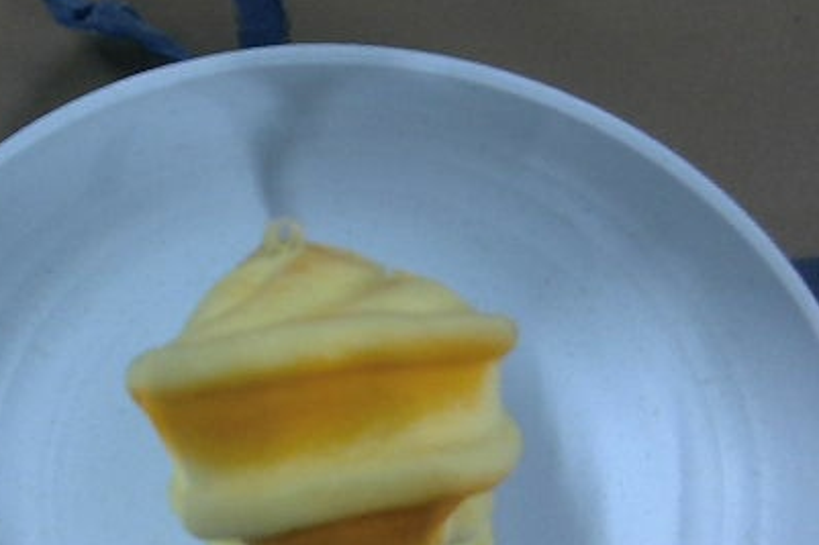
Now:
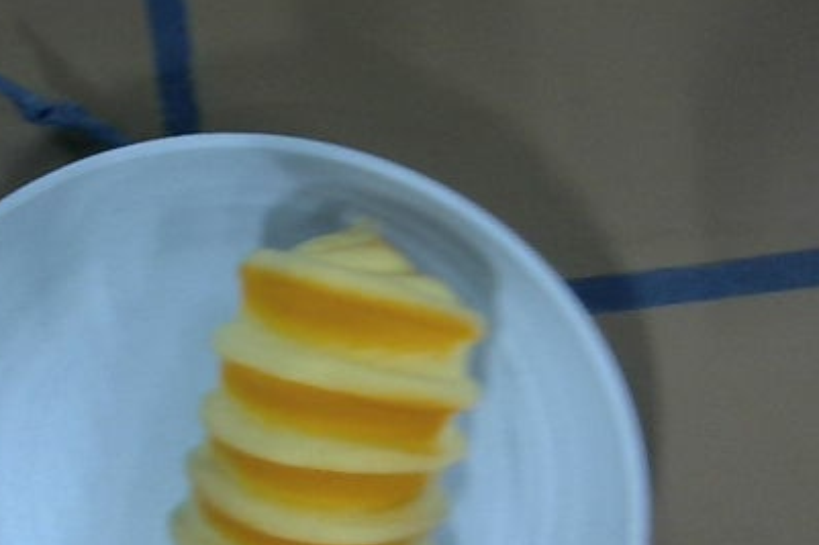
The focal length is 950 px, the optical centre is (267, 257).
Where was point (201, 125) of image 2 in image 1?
[288, 36]
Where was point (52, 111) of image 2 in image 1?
[92, 11]
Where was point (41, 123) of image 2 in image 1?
[79, 27]
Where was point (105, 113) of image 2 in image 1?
[163, 16]
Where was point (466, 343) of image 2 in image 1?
moved
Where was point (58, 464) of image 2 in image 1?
[90, 466]
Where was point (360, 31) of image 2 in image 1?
out of view
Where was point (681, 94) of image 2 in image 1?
out of view
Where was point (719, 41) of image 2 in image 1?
out of view
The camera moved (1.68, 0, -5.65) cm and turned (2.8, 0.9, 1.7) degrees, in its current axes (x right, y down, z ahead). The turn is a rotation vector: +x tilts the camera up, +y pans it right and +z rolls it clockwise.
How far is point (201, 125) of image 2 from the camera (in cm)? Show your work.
Same point in image 1: (288, 36)
Lens distortion: small
Corrected for the turn = (288, 36) rotated by (-2.8, -0.9, -1.7) degrees = (267, 84)
Shift in x = 267 - 201 = 66 px
Pixels from centre = 267 - 267 = 0 px
Depth = (focal length * move right - pixels from centre * move ahead) / shift = (950 * 1.68 - 0 * (-5.65)) / 66 = (1596 - 0) / 66 = 1596 / 66 = 24.2 cm
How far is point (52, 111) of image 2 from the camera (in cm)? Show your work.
Same point in image 1: (92, 11)
Lens distortion: small
Corrected for the turn = (92, 11) rotated by (-2.8, -0.9, -1.7) degrees = (72, 65)
Shift in y = 65 - 111 = -46 px
Pixels from centre = 65 - 257 = -192 px
Depth = (focal length * move down - pixels from centre * move ahead) / shift = (950 * 0 - (-192) * (-5.65)) / (-46) = (0 - 1084.8) / (-46) = -1084.8 / (-46) = 23.6 cm
